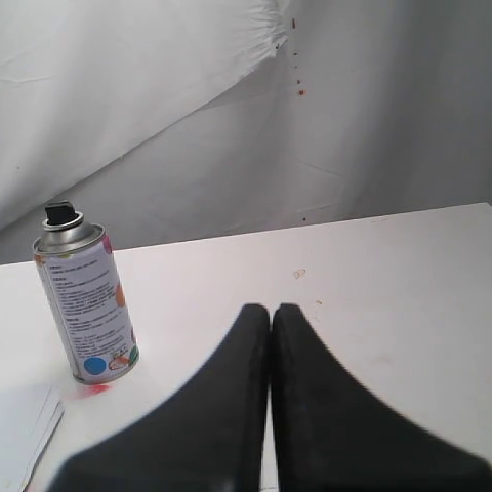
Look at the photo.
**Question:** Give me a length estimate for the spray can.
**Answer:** approximately 16.2 cm

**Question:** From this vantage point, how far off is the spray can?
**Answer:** approximately 40.3 cm

